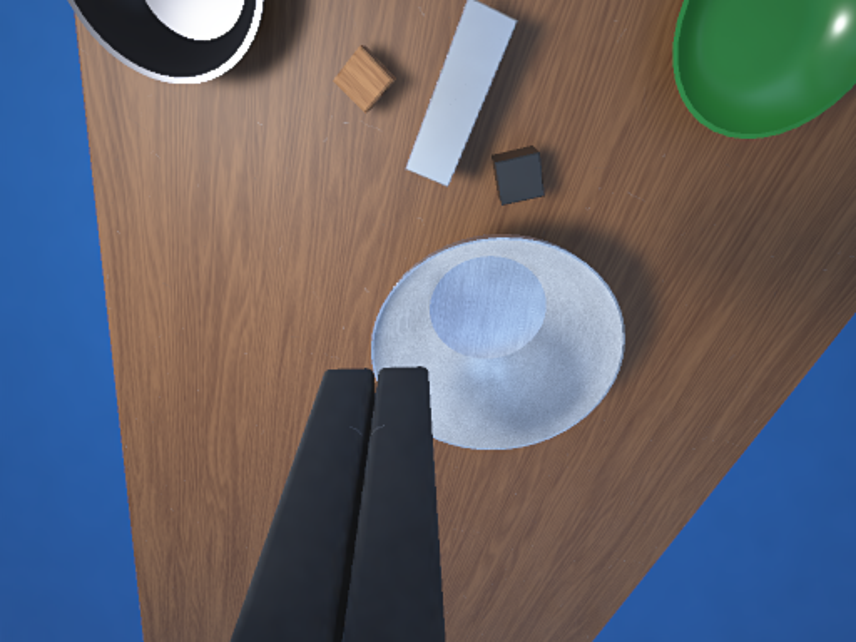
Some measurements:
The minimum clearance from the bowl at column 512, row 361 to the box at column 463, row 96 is 3.6 cm.
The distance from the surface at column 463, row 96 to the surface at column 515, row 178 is 6.6 cm.
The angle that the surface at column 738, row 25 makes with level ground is 0 degrees.
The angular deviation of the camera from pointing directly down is 29 degrees.
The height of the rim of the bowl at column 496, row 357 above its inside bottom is 7.3 cm.
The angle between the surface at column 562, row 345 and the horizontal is 54 degrees.
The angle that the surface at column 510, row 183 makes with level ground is 0 degrees.
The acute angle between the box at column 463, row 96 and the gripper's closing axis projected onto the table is 67 degrees.
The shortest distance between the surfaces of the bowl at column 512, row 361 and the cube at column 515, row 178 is 2.3 cm.
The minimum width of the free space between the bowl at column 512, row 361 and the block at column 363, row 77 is 10.2 cm.
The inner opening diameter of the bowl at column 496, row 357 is 17.8 cm.
